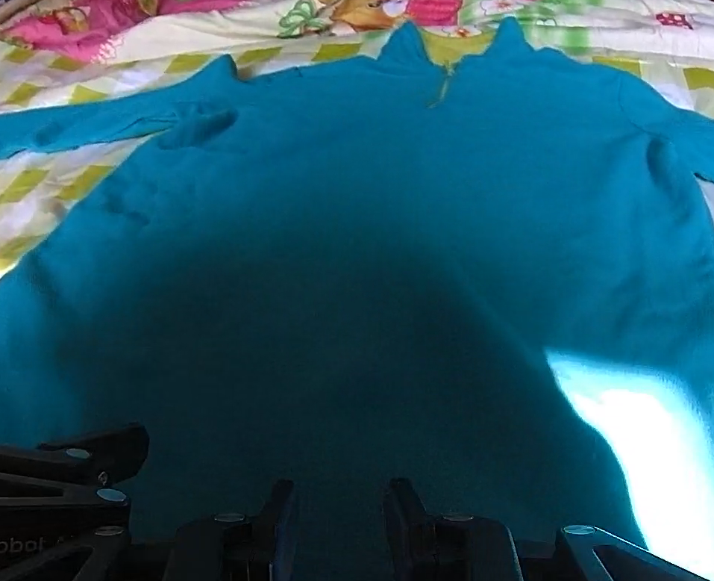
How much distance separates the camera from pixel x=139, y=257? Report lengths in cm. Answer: The depth is 30.3 cm.
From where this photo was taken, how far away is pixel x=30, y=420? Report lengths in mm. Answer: Somewhere near 224 mm.
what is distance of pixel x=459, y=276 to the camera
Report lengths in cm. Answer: Somewhere near 26.5 cm.
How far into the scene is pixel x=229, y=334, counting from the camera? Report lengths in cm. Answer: It's 25.0 cm away.
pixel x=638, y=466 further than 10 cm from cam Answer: Yes.
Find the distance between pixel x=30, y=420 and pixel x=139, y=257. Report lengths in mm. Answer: Roughly 115 mm in a straight line.
